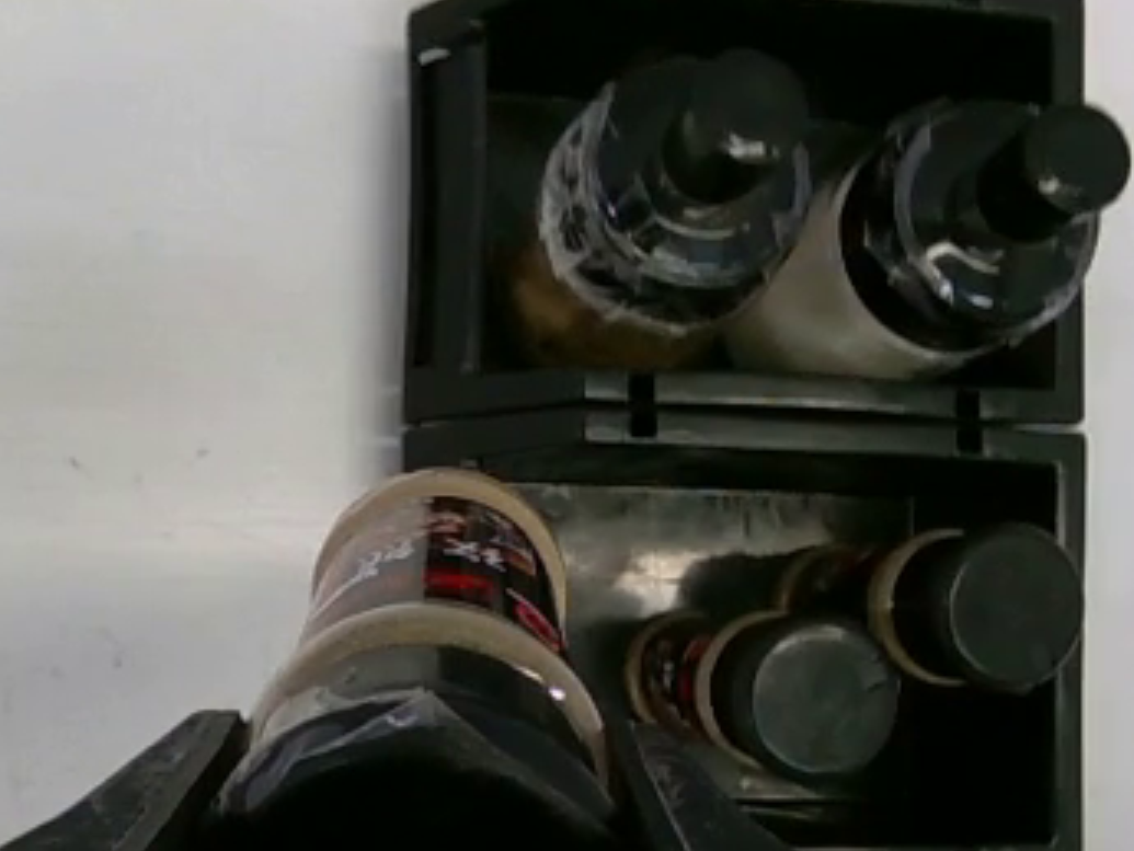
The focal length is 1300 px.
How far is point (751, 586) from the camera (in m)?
0.408
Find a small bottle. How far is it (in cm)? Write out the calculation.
Position in the image: (954, 241)
Opposite edges: (856, 166), (1016, 340)
Span in pixels = √((1016 - 856)² + (340 - 166)²) = 236 px
True span ≈ 5.8 cm
Distance from the camera = focal length × true span / span in pixels = 1300 × 5.8 / 236 = 31.9 cm
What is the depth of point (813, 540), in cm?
41.2
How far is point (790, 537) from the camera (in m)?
0.411
